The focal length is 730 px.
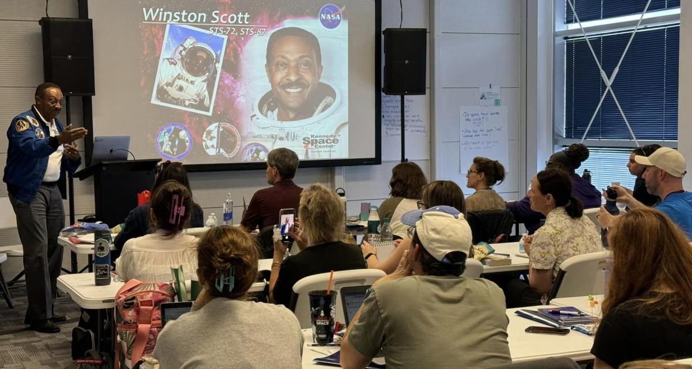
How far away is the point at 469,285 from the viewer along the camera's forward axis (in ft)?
7.12

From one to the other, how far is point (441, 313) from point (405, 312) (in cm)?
10

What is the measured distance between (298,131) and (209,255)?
532 cm

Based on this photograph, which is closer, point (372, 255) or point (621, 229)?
point (621, 229)

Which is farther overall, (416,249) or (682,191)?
(682,191)

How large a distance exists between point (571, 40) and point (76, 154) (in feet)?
18.6

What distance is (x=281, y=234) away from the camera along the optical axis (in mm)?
3709

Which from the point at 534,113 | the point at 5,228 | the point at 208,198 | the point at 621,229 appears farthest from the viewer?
the point at 534,113

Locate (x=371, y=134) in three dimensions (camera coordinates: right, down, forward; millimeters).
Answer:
(275, -541, 7828)

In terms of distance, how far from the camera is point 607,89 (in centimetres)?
787

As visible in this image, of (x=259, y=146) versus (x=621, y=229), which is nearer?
(x=621, y=229)

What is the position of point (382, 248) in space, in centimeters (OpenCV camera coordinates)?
(20, 35, 397)

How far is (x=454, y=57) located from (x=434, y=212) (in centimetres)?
624

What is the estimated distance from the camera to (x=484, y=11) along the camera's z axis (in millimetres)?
8469

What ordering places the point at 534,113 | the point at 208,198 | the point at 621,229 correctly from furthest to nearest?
the point at 534,113 → the point at 208,198 → the point at 621,229

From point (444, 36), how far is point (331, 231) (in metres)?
5.34

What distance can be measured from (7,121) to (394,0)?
4.08 m

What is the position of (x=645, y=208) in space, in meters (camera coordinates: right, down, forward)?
(0.92, 0.07, 2.25)

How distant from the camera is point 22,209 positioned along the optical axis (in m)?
5.16

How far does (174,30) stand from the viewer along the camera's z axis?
6.84 m

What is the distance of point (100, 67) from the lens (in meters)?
6.52

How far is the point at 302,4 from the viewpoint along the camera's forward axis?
736cm

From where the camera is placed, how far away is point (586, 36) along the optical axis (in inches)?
318
